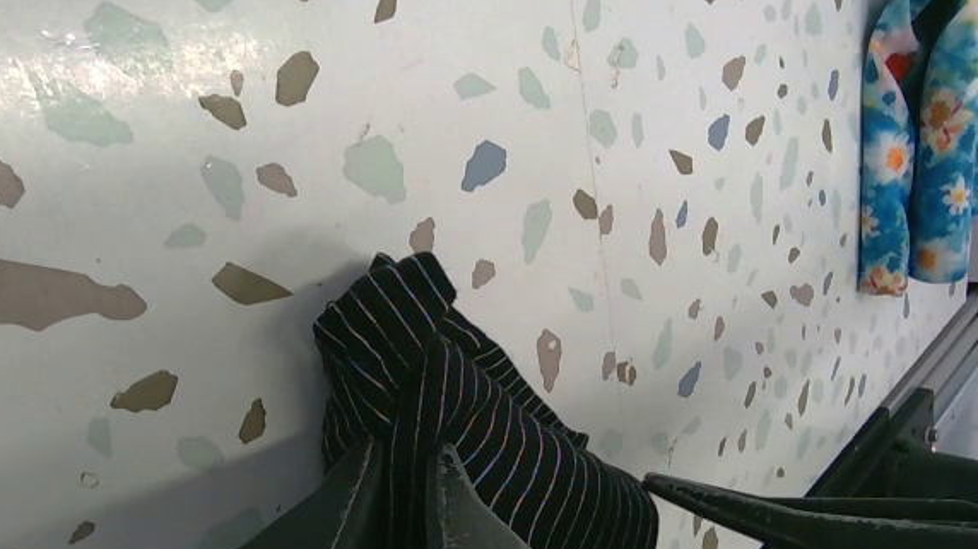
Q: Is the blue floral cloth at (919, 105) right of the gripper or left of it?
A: right
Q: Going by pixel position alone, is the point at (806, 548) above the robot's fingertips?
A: no
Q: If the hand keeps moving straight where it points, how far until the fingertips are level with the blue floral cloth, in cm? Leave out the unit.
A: 26.2
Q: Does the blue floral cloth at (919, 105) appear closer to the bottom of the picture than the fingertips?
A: no
